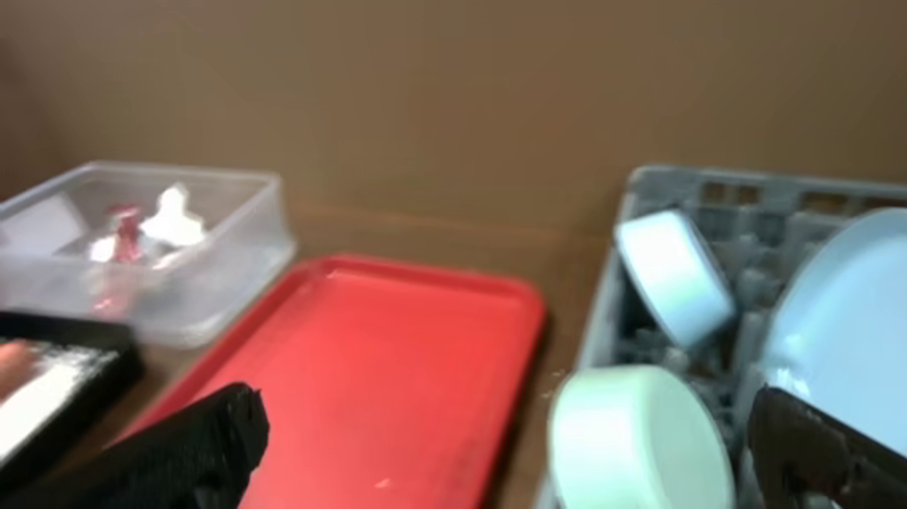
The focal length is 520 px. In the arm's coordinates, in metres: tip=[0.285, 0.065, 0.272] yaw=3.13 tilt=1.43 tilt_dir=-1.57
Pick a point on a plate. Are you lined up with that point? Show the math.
Plate: pixel (875, 326)
Spot straight below the gripper: below the image
Error right in the image ≈ 0.225 m
Error up in the image ≈ 0.180 m
Image right, in the arm's axes = (cos(yaw), sin(yaw)) = (cos(3.13), sin(3.13)) = (-1.000, 0.012)
Image up, in the arm's axes = (-sin(yaw), cos(yaw)) = (-0.012, -1.000)
Move = error right · image right + error up · image up = 0.225 · (-1.000, 0.012) + 0.180 · (-0.012, -1.000) = (-0.227, -0.177) m
Goal = tip + move = (0.285, 0.065) + (-0.227, -0.177) = (0.058, -0.112) m
Length of the move = √((-0.227)² + (-0.177)²) = 0.288 m
Lined up (within 0.02 m)? 0.288 ≥ 0.02, so no
